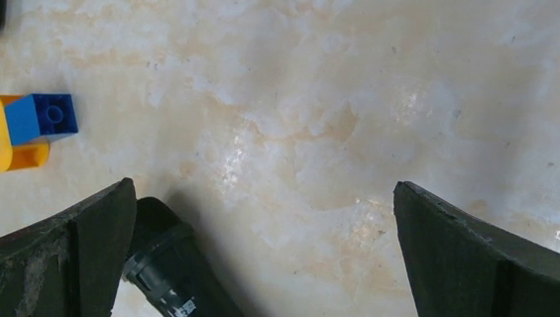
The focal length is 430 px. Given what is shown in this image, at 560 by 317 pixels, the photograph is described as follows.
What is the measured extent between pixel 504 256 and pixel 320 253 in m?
0.167

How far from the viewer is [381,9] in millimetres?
216

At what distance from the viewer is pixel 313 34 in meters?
0.234

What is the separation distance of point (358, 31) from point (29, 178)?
30.7 centimetres

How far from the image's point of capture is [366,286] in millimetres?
238

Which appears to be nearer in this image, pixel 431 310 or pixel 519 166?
pixel 431 310

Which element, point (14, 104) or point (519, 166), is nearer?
point (519, 166)

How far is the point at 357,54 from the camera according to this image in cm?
22.5

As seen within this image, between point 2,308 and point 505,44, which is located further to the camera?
point 505,44

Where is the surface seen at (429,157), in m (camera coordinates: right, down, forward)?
(0.075, -0.001, 0.214)

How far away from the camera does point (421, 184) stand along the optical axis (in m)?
0.217

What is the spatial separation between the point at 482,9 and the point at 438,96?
1.75 inches

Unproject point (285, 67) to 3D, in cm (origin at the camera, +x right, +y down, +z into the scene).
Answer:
(0.3, -5.2, 24.4)

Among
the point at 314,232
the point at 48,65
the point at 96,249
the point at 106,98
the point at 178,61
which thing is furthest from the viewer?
the point at 48,65

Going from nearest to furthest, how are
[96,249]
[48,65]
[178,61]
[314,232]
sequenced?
[96,249] → [314,232] → [178,61] → [48,65]

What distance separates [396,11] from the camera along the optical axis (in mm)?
213

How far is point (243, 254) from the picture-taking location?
273 millimetres

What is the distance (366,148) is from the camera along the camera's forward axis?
0.228 metres

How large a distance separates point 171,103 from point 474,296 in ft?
0.765

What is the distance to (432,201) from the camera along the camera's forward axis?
4.76 inches

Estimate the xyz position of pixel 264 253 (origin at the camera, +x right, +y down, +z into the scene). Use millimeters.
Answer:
(-10, 57, 265)

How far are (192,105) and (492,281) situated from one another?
22.4 centimetres

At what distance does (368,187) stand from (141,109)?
0.549 ft
